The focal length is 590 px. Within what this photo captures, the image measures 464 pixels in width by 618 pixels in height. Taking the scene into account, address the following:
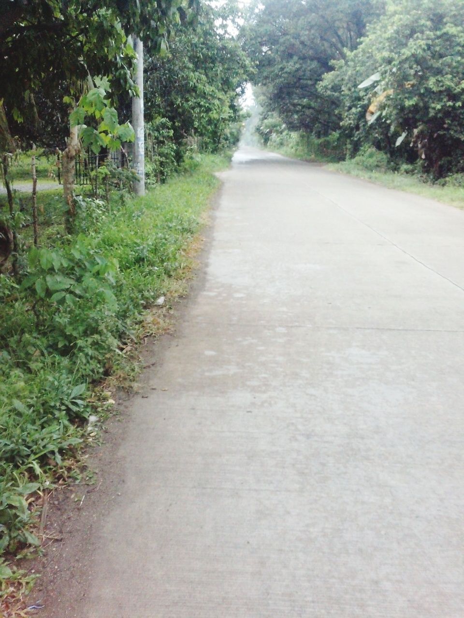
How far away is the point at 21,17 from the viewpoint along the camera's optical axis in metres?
5.25

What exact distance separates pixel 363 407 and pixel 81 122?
10.3ft

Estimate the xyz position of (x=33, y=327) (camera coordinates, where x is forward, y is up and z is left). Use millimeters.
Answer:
(4973, -153, 1684)

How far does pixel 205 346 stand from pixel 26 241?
14.7 feet

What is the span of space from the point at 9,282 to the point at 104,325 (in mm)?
1633

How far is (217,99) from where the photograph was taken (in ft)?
60.8

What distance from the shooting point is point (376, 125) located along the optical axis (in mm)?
24891

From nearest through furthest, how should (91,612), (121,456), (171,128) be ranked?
(91,612) < (121,456) < (171,128)

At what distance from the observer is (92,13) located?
5.09 m

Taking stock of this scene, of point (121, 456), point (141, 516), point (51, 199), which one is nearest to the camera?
point (141, 516)

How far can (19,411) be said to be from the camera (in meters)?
3.63

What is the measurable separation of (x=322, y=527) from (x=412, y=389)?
5.70 ft

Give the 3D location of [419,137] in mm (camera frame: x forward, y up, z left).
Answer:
(20500, 5998, -6538)

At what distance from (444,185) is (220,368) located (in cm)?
1627

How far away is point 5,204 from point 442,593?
41.7ft

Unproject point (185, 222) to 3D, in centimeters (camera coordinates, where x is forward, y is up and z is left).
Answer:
(979, 144, 78)

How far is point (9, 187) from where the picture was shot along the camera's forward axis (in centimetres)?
675

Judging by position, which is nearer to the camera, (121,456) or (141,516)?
(141,516)

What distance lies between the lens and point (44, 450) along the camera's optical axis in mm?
3268

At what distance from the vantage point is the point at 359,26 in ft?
109

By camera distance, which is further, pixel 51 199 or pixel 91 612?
pixel 51 199

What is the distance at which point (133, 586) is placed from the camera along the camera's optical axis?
248 cm

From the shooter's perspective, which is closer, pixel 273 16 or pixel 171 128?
pixel 171 128
